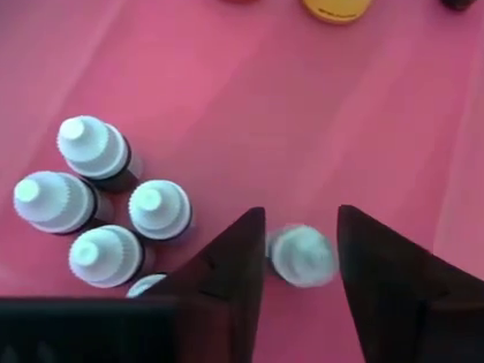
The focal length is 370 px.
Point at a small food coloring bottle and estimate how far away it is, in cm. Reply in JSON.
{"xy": [302, 258], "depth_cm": 11.1}
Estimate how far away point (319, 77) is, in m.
0.170
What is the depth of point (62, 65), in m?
0.154
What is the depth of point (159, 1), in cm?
16.8
